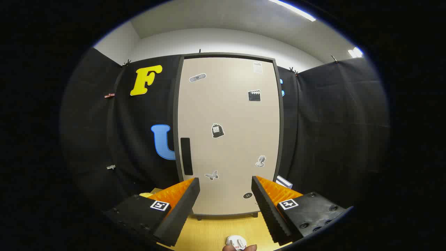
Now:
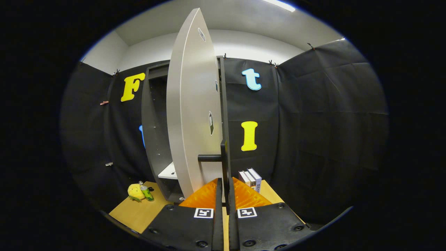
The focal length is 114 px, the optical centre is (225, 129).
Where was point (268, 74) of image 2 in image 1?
[289, 81]
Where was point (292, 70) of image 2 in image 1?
[313, 80]
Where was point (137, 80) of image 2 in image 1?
[152, 72]
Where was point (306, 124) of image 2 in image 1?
[323, 133]
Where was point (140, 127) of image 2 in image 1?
[153, 127]
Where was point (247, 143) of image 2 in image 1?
hidden
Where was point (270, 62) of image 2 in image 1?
[291, 69]
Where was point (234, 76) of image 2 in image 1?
hidden
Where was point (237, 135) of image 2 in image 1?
hidden
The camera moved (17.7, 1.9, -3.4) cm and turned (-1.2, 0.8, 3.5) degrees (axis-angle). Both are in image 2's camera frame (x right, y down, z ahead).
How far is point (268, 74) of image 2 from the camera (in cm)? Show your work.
In image 1: (289, 81)
Lens distortion: too large to triangulate
Depth ≈ 95.1 cm
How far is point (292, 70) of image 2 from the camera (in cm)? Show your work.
In image 1: (313, 80)
Lens distortion: too large to triangulate
Depth ≈ 75.4 cm
